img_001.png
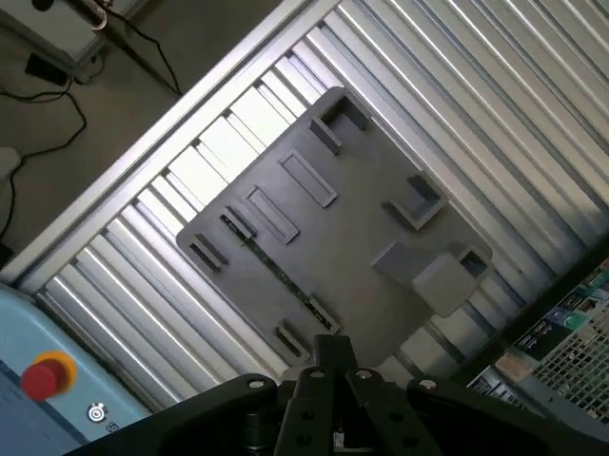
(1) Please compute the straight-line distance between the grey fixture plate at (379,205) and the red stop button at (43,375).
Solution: 30.9cm.
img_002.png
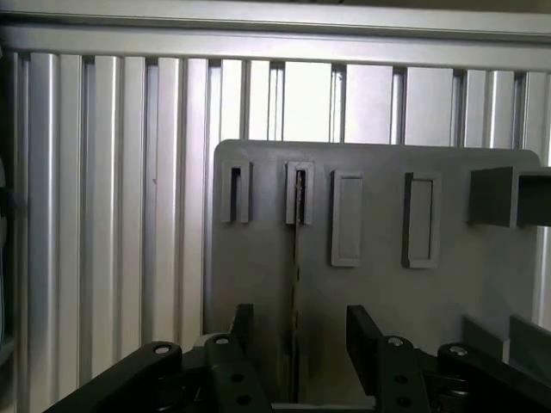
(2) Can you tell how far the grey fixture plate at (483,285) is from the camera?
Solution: 21.5cm.
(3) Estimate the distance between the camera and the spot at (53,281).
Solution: 21.7cm.
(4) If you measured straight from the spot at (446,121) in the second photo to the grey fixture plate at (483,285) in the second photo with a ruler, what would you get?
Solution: 10.8cm.
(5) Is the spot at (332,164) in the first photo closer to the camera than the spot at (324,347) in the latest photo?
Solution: Nope.
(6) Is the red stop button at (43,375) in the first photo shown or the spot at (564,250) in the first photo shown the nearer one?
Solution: The red stop button at (43,375) in the first photo shown.
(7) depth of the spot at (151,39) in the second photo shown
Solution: 21.3cm.
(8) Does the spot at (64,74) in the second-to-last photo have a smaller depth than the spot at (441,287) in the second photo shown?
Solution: Nope.
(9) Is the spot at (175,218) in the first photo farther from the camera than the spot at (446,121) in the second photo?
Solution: Yep.
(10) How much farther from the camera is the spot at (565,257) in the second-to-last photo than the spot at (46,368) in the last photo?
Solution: 13.3cm.
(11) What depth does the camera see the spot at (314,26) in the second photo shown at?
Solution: 21.5cm.
